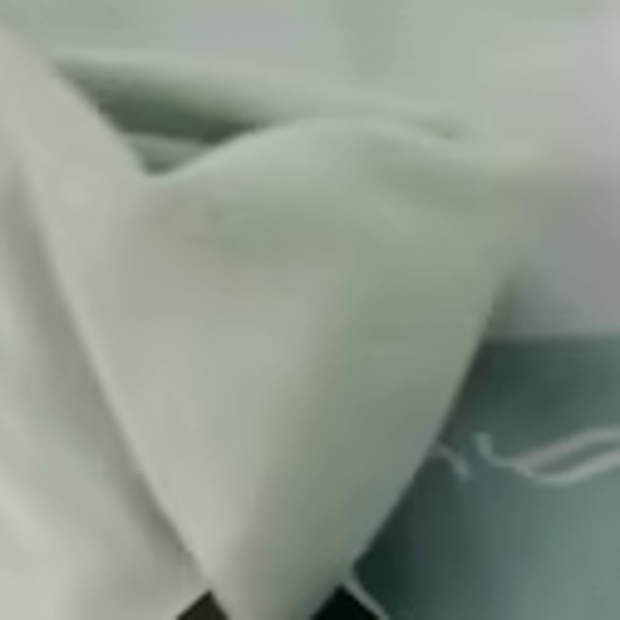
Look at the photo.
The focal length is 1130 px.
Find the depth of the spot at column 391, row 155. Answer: about 177 millimetres
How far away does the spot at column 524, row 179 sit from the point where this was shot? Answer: about 169 millimetres
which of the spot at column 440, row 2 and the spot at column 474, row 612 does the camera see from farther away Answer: the spot at column 474, row 612
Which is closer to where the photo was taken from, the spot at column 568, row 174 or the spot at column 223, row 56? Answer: the spot at column 568, row 174
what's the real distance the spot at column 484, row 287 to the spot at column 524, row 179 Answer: about 18 millimetres
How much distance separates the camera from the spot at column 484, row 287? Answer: about 178 millimetres
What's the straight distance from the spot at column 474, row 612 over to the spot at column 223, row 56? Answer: about 106 millimetres
